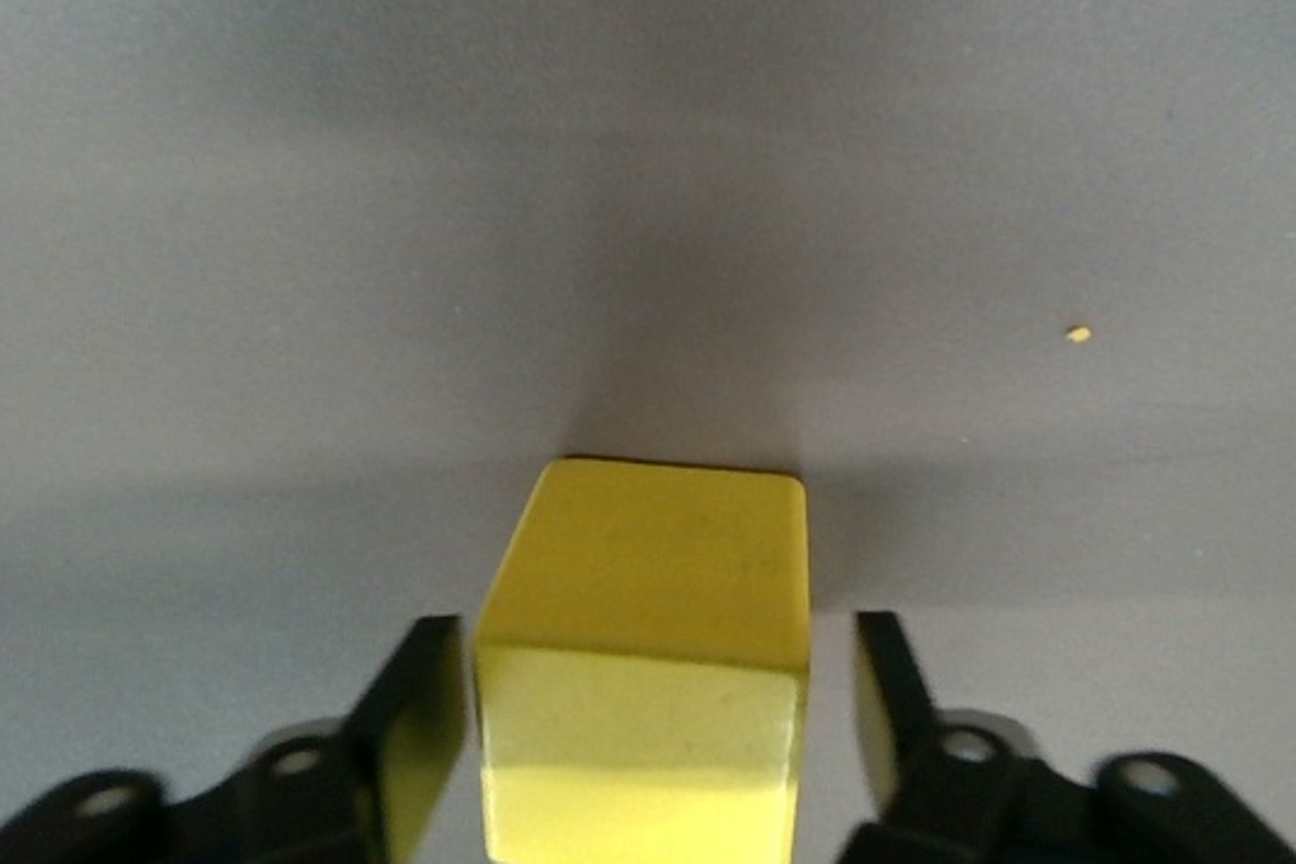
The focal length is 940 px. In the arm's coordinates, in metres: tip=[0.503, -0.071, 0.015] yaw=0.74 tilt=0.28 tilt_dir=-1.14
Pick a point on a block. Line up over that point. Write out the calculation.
Block: pixel (641, 695)
Where the gripper would land: (657, 651)
Gap right in the picture ≈ 0.002 m
Gap up in the picture ≈ 0.014 m (measured parallel to the ground, though from here the point appears below the landing spot)
Picture right, in the arm's axes = (cos(yaw), sin(yaw)) = (cos(0.74), sin(0.74)) = (0.738, 0.674)
Picture up, in the arm's axes = (-sin(yaw), cos(yaw)) = (-0.674, 0.738)
Move = gap right × picture right + gap up × picture up = 0.002 × (0.738, 0.674) + 0.014 × (-0.674, 0.738) = (-0.008, 0.012) m
New position = tip + move = (0.503, -0.071) + (-0.008, 0.012) = (0.495, -0.059) m
Length of the move = √((-0.008)² + 0.012²) = 0.014 m
Lined up before moving (within 0.02 m)? 0.014 < 0.02, so yes
